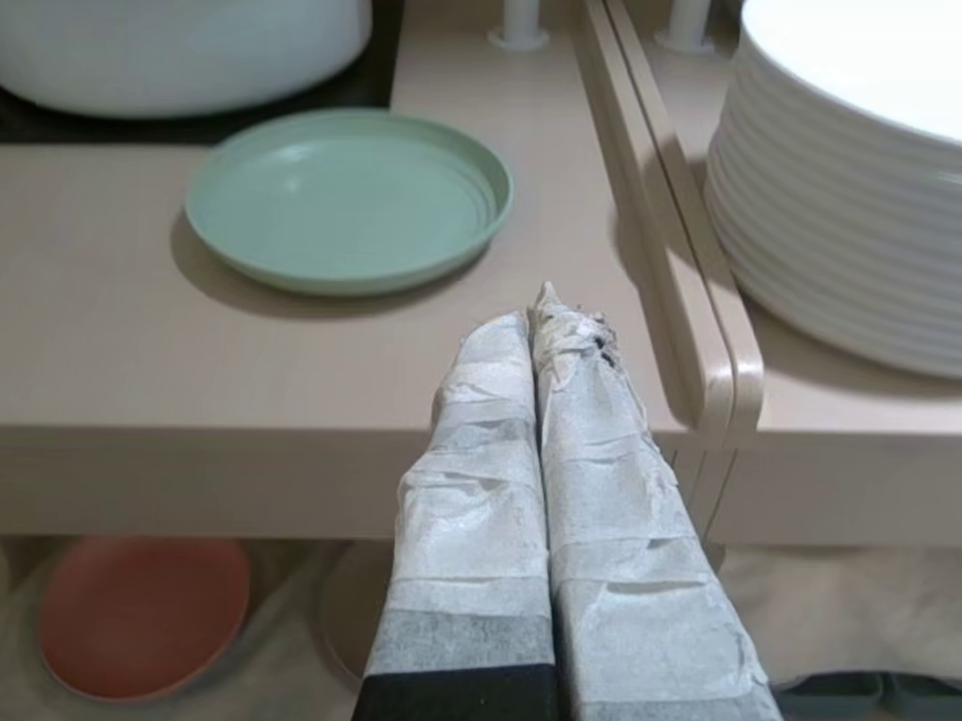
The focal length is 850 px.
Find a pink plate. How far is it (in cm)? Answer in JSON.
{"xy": [144, 605], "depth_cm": 78.9}
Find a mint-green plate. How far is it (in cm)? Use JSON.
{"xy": [349, 202], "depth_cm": 53.2}
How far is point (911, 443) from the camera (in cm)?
40.6
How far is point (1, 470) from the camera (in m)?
0.417
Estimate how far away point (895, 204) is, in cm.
36.9
